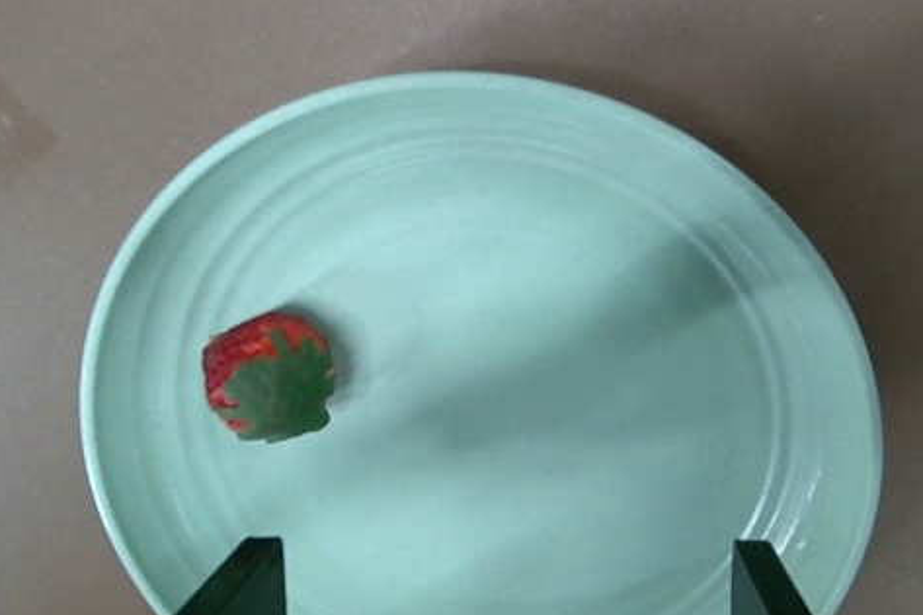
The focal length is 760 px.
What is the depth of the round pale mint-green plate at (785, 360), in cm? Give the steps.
Actual span ≈ 19.1 cm
Opposite edges: (80, 401), (877, 401)
Span in the image = 877 − 80 = 797 px
Distance = focal length × actual span ÷ span in the image = 760 × 19.1 ÷ 797 = 18.2 cm
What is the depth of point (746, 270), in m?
0.180
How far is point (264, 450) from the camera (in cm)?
21.1
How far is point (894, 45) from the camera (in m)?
0.175
